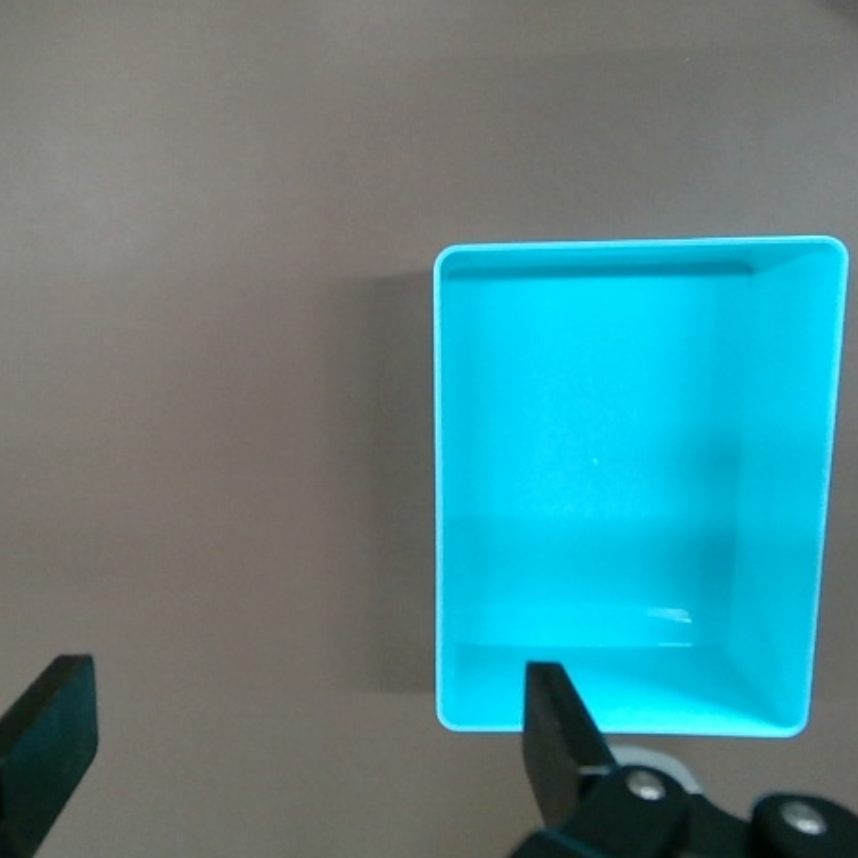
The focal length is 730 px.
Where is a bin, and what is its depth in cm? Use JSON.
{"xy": [634, 489], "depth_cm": 55.6}
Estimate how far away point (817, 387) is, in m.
0.46
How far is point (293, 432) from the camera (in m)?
0.57
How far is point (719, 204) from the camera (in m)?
0.52
